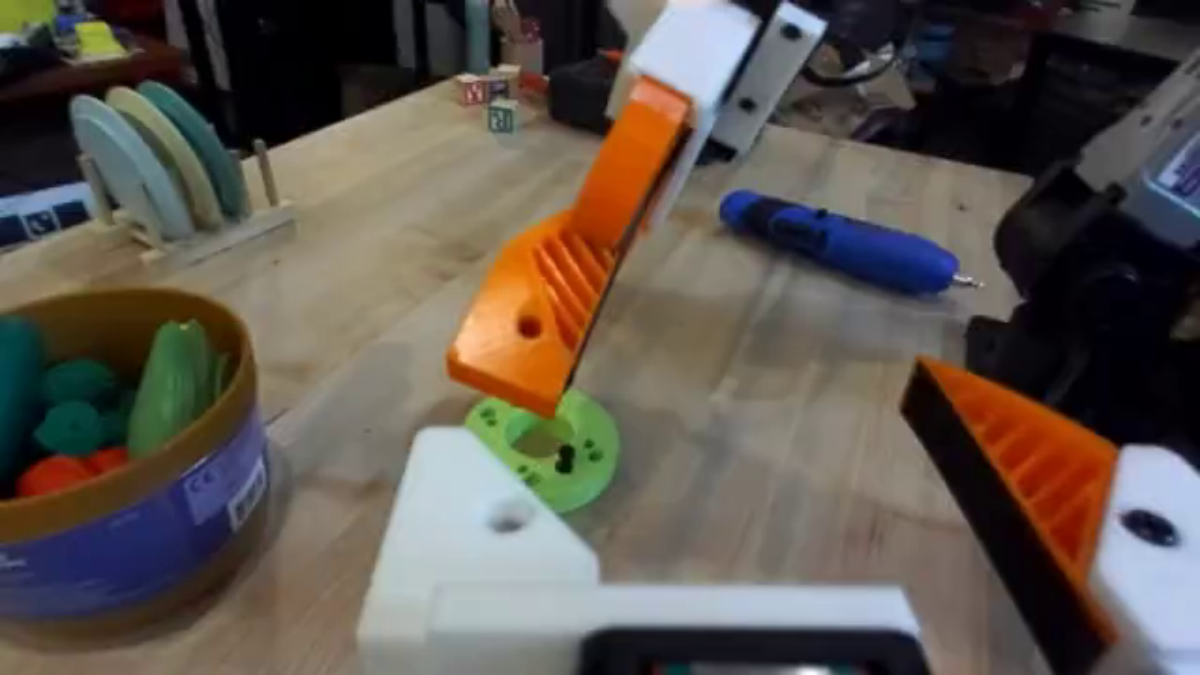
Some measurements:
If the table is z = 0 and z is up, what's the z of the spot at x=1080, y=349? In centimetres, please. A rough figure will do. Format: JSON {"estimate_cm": 9}
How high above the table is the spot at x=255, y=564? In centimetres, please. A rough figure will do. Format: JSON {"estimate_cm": 0}
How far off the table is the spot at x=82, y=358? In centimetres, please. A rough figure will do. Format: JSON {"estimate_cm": 7}
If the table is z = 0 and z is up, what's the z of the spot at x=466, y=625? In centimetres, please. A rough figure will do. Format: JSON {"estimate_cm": 22}
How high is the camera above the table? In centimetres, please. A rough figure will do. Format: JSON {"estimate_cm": 29}
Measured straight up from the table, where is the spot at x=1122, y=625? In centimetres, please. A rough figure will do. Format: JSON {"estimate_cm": 22}
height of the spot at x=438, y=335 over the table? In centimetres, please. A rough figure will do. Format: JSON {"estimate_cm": 0}
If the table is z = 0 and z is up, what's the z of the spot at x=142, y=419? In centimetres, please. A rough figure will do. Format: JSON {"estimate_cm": 9}
